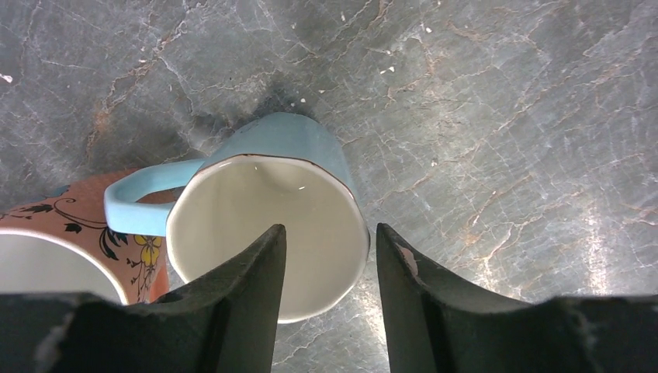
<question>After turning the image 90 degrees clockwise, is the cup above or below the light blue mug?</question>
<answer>above</answer>
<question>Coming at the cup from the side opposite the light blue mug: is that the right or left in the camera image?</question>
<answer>left</answer>
